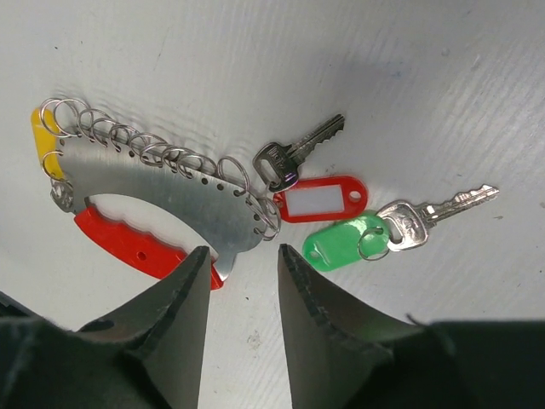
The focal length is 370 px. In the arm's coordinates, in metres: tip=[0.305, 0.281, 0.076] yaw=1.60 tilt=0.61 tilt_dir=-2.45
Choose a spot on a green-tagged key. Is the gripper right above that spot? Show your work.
Green-tagged key: pixel (342, 244)
Where the gripper would land: (287, 199)
Error right in the image ≈ 0.031 m
Error up in the image ≈ -0.021 m
Image right, in the arm's axes = (cos(yaw), sin(yaw)) = (cos(1.60), sin(1.60)) = (-0.029, 1.000)
Image up, in the arm's axes = (-sin(yaw), cos(yaw)) = (-1.000, -0.029)
Move = error right * image right + error up * image up = 0.031 * (-0.029, 1.000) + (-0.021) * (-1.000, -0.029) = (0.020, 0.032) m
Target = tip + move = (0.305, 0.281) + (0.020, 0.032) = (0.325, 0.313) m
Distance to move = sqrt(0.020^2 + 0.032^2) = 0.038 m
Lined up (within 0.02 m)? 0.038 >= 0.02, so no
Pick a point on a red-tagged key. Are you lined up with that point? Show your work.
Red-tagged key: pixel (324, 199)
Where the gripper would land: (287, 199)
Error right in the image ≈ 0.020 m
Error up in the image ≈ 0.002 m
Image right, in the arm's axes = (cos(yaw), sin(yaw)) = (cos(1.60), sin(1.60)) = (-0.029, 1.000)
Image up, in the arm's axes = (-sin(yaw), cos(yaw)) = (-1.000, -0.029)
Move = error right * image right + error up * image up = 0.020 * (-0.029, 1.000) + 0.002 * (-1.000, -0.029) = (-0.003, 0.020) m
Target = tip + move = (0.305, 0.281) + (-0.003, 0.020) = (0.302, 0.301) m
Distance to move = sqrt((-0.003)^2 + 0.020^2) = 0.02022 m
Lined up (within 0.02 m)? 0.02022 >= 0.02, so no
